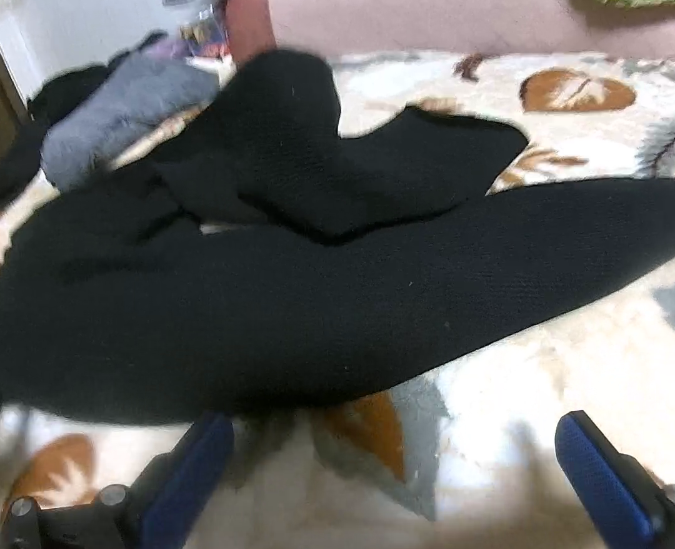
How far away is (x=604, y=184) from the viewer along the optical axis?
0.513 ft

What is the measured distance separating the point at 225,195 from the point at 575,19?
19.70 inches

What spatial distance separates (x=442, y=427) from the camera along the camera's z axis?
5.21 inches

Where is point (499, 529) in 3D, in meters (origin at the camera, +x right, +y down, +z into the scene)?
(0.052, 0.085, 0.100)

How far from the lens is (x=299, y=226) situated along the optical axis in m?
0.20

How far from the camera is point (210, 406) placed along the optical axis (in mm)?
153

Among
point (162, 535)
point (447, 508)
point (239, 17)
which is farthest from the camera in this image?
point (239, 17)

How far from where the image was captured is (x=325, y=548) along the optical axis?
11.0 centimetres

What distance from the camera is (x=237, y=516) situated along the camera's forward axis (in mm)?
125

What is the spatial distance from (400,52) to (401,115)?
237 millimetres

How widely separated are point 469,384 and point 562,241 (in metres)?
0.08

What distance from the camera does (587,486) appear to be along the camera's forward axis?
72 millimetres

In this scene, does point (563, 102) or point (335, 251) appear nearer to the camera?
point (335, 251)

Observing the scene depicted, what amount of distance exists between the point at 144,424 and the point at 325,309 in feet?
0.35

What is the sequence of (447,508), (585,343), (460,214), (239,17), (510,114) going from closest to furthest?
(447,508)
(585,343)
(460,214)
(510,114)
(239,17)

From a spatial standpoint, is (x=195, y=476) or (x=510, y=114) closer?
(x=195, y=476)

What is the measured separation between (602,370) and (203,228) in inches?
9.45

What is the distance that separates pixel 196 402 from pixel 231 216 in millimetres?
119

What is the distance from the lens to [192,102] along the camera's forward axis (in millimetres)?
435

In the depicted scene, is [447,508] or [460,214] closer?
[447,508]

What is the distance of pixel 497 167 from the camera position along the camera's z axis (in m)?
0.21

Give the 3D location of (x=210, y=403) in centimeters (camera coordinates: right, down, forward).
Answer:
(-5.6, 5.4, 15.3)

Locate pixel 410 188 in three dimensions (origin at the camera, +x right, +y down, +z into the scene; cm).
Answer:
(3.6, -4.3, 18.7)
